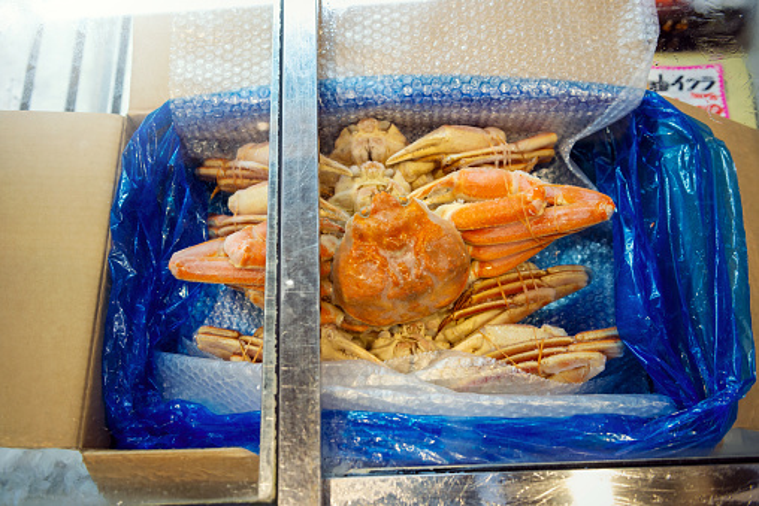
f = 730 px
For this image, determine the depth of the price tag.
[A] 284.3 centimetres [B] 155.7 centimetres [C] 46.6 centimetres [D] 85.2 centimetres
[D]
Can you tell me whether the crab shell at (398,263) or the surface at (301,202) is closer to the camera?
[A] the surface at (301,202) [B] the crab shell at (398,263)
[A]
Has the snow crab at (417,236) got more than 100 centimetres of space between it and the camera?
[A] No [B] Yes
[A]
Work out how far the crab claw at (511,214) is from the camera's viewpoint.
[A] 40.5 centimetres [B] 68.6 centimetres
[B]
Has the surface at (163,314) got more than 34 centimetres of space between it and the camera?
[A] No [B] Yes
[B]
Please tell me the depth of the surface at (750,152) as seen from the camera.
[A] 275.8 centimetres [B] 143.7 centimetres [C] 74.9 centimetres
[C]
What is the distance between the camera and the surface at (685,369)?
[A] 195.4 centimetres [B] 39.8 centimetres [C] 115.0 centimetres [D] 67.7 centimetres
[D]
